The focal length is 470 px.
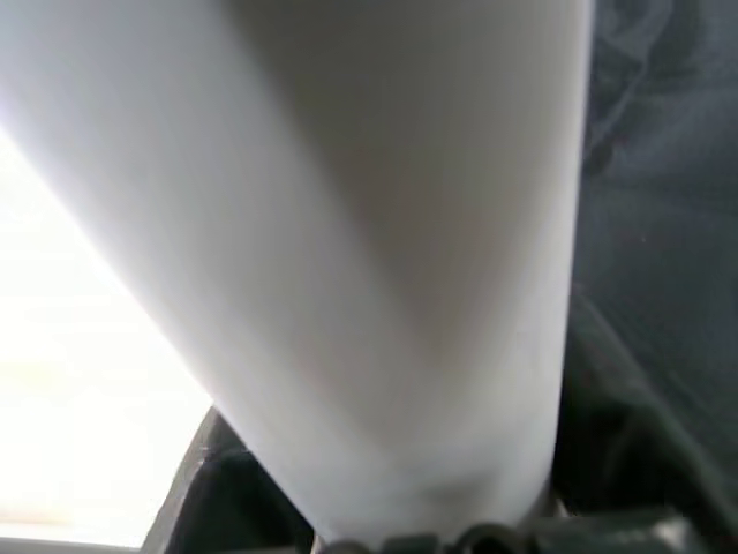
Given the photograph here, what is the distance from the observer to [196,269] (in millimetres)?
53

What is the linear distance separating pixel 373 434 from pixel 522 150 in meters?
0.04

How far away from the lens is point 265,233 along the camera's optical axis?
49 mm

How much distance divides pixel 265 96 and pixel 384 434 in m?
0.04

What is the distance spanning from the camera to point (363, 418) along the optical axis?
62 millimetres

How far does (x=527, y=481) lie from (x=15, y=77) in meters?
0.07

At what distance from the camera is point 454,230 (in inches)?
1.97

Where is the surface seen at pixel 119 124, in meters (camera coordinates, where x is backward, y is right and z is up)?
(-0.046, -0.025, 0.015)

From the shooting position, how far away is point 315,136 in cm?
4.4

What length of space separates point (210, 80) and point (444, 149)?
2.3 cm

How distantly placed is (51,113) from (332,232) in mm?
30

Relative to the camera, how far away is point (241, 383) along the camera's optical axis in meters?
0.06

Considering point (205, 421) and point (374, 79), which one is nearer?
point (374, 79)

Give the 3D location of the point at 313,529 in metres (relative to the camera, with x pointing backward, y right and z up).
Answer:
(-0.067, -0.008, -0.037)

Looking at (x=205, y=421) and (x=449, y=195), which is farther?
(x=205, y=421)

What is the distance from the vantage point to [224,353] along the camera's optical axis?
0.199 feet

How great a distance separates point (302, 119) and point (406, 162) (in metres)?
0.01

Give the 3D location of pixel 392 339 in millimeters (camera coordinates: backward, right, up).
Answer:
(-55, 3, -8)

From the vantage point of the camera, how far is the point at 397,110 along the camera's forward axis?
0.04 metres

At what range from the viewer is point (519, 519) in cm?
6.4
